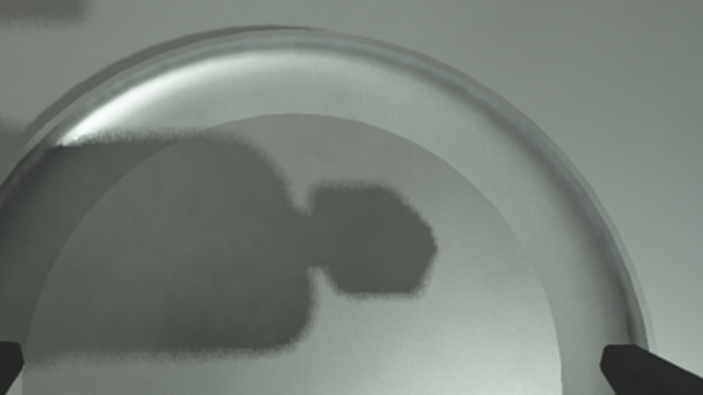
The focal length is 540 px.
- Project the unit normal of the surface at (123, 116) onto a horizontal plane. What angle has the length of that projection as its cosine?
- 67°
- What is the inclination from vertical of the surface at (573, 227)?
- 65°
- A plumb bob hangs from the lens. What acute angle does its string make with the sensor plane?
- 77°
